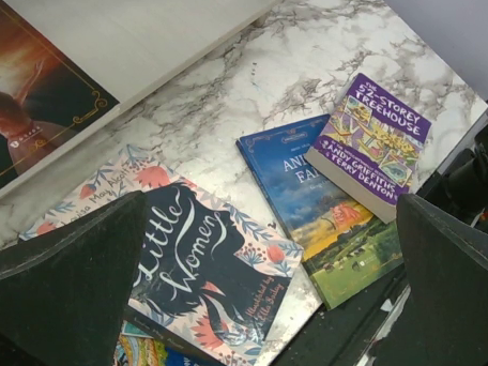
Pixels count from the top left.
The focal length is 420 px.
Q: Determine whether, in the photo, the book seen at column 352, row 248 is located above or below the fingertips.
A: below
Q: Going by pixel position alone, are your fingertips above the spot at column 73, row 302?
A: yes
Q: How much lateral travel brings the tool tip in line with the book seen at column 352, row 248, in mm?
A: right by 76
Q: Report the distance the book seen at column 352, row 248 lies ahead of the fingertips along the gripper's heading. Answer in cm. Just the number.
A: 13
